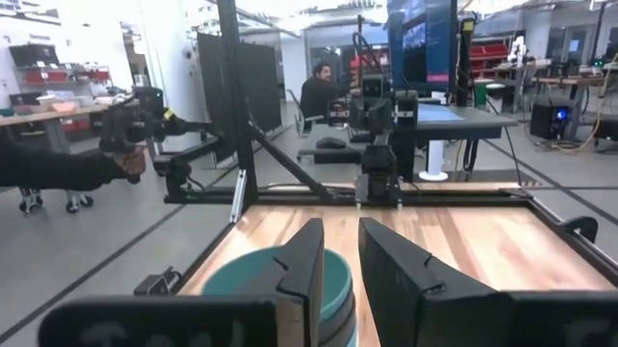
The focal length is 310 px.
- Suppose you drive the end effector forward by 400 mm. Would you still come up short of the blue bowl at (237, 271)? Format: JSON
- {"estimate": false}
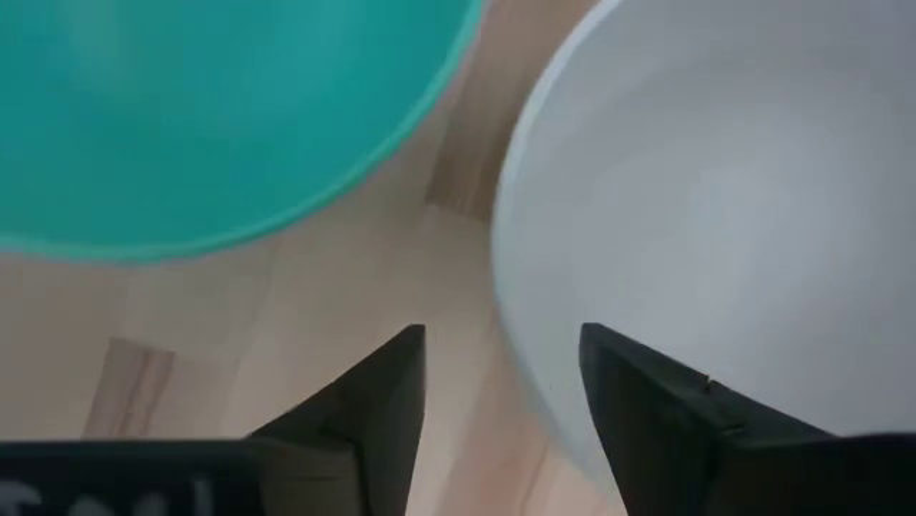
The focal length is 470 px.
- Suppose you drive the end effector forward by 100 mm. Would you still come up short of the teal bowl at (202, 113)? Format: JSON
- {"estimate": false}
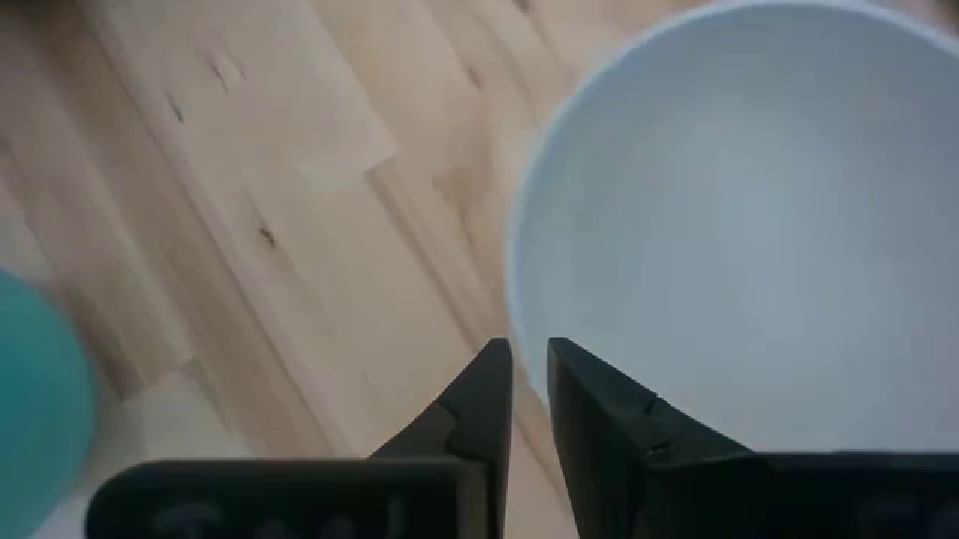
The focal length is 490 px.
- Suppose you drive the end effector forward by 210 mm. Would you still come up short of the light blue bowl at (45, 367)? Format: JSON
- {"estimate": false}
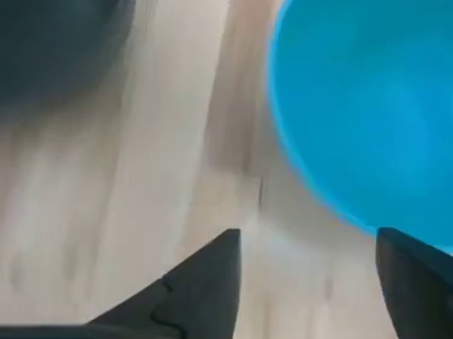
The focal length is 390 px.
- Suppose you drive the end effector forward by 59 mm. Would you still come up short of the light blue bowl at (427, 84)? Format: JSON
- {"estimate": true}
